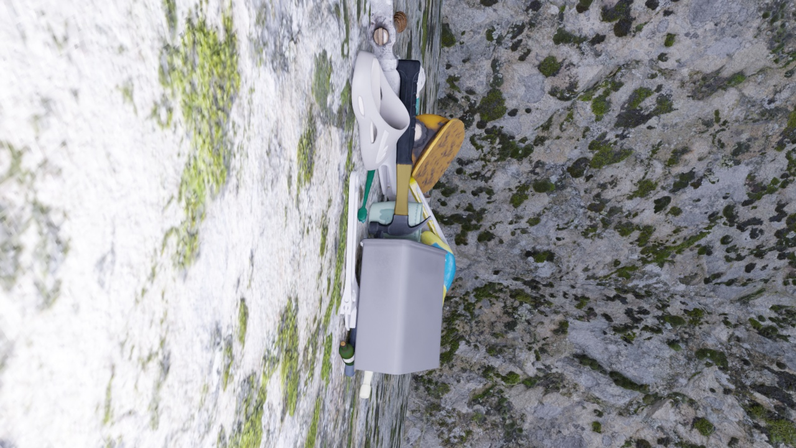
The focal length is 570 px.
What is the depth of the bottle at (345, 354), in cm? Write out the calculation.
Edge pixels: (346, 342), (346, 365)
Real size ≈ 3.8 cm
Size in the image = 365 - 342 = 23 px
Distance = focal length × real size / size in the image = 570 × 3.8 / 23 = 94.2 cm
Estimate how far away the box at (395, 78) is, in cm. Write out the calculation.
Edge pixels: (383, 72), (424, 72)
Real size ≈ 8.5 cm
Size in the image = 424 - 383 = 41 px
Distance = focal length × real size / size in the image = 570 × 8.5 / 41 = 118.2 cm
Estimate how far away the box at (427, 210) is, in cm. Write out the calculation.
Edge pixels: (410, 179), (444, 244)
Real size ≈ 17.1 cm
Size in the image = √((444 - 410)² + (244 - 179)²) = 73 px
Distance = focal length × real size / size in the image = 570 × 17.1 / 73 = 133.5 cm
